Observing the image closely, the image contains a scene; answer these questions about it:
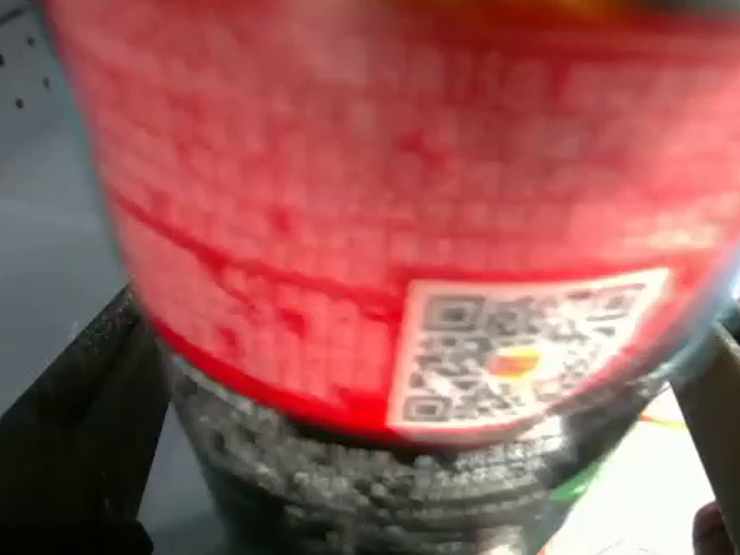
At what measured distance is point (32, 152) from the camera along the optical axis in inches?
11.49

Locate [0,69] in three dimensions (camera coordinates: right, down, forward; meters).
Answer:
(-0.187, -0.105, 0.276)

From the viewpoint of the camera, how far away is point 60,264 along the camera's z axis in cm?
23.7

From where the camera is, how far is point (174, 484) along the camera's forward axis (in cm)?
17.6

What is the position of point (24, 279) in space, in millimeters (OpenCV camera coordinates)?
(-146, 1, 229)

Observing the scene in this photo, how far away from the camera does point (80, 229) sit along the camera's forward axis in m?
0.255

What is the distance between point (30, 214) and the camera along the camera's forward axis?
0.258 metres

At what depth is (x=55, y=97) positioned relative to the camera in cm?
31.6

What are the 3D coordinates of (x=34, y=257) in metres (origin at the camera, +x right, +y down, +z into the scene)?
(-0.148, -0.009, 0.239)

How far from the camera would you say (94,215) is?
0.263 metres

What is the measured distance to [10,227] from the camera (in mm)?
250

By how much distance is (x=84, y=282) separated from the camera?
23.2 cm
